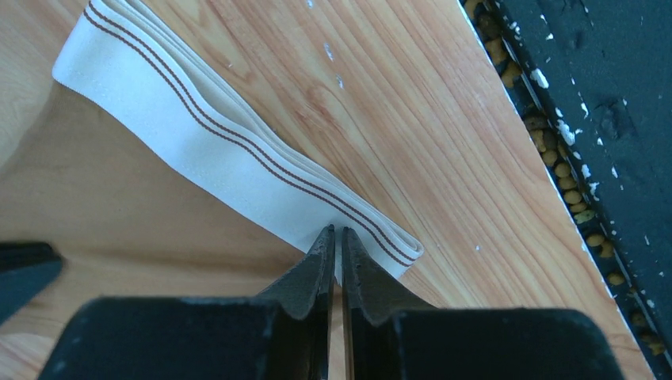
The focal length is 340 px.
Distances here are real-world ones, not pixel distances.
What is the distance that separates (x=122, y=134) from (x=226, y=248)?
6.7cm

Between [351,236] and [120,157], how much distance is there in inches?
4.36

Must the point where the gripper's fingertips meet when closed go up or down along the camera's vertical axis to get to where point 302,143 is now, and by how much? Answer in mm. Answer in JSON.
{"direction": "up", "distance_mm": 38}

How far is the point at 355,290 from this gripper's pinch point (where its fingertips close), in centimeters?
6.8

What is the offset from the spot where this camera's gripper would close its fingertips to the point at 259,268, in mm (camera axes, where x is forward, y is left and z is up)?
(18, 39, -20)

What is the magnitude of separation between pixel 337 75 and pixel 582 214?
0.380ft

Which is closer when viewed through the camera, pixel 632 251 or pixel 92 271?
pixel 632 251

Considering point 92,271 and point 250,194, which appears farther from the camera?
point 92,271

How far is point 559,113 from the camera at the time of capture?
0.120m

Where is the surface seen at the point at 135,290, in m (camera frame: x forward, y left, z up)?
(0.192, 0.117, -0.055)

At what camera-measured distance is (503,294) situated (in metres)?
0.161

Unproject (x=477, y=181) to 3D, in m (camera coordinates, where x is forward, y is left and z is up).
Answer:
(0.136, -0.054, 0.005)

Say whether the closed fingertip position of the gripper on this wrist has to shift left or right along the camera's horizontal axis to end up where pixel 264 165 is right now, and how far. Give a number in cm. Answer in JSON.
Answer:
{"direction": "left", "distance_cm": 3.0}

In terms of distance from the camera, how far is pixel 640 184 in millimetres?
127

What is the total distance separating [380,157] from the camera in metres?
0.137

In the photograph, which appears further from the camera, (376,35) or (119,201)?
(119,201)

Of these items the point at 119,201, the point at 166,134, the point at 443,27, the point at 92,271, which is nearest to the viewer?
the point at 443,27

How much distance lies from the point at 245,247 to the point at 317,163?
56 millimetres

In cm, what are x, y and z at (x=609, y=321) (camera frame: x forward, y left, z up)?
(16.0, -12.7, -6.1)

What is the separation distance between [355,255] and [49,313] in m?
0.232

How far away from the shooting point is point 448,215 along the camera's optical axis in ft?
0.477

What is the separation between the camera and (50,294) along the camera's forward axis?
210 millimetres

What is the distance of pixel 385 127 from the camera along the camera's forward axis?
13.1cm

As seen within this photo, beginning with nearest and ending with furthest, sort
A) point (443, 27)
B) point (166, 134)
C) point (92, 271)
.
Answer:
1. point (443, 27)
2. point (166, 134)
3. point (92, 271)

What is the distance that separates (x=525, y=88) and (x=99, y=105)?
169mm

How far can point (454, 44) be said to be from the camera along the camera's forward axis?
0.374ft

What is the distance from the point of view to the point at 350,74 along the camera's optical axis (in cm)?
12.3
